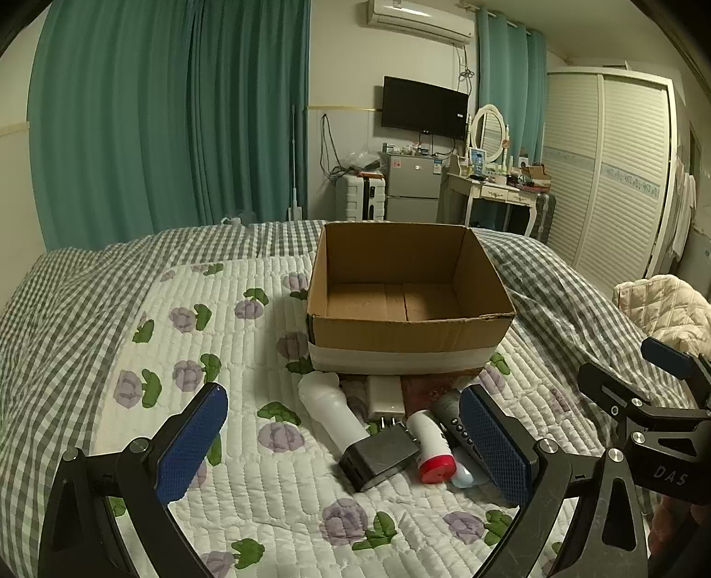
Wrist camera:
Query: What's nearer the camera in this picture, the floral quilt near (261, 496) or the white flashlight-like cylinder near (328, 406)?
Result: floral quilt
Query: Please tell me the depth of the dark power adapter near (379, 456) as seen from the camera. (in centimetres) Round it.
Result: 21
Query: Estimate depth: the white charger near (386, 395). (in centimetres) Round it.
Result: 29
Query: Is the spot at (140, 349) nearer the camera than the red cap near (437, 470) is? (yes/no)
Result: no
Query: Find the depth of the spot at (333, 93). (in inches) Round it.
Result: 70
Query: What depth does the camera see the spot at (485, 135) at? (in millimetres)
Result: 1981
